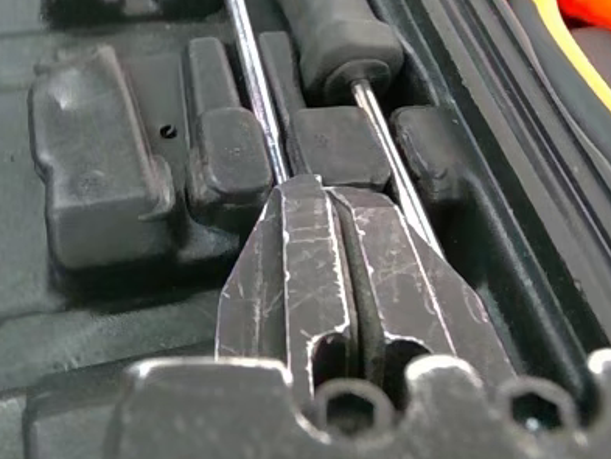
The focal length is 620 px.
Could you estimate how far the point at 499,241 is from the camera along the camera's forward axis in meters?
0.12

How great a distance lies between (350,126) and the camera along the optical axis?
124 mm

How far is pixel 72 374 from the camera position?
4.06 inches

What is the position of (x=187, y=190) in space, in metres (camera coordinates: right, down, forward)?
(-0.022, -0.008, 0.115)

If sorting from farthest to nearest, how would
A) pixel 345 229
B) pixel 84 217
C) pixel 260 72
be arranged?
pixel 260 72 → pixel 84 217 → pixel 345 229

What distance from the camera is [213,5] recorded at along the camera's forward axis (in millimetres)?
154

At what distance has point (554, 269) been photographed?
112 millimetres

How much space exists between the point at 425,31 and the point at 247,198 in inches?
2.35

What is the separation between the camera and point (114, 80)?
12.1 cm

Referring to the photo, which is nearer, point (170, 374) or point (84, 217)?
point (170, 374)

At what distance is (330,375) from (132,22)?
0.385 ft

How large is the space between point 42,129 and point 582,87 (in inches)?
4.37

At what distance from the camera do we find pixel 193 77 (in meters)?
0.13

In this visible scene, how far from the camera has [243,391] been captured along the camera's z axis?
0.05 meters

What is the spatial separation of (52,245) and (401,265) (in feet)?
0.21

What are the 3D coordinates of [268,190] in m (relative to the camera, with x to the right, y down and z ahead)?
(-0.007, -0.008, 0.115)

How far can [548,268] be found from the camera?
0.371 ft

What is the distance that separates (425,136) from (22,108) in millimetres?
89

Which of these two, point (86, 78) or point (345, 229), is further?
point (86, 78)

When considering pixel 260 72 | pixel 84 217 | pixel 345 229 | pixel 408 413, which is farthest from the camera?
pixel 260 72

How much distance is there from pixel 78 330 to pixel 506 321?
78mm

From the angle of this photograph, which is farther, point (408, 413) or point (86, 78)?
point (86, 78)

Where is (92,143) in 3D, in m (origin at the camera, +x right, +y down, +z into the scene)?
(-0.040, -0.016, 0.114)
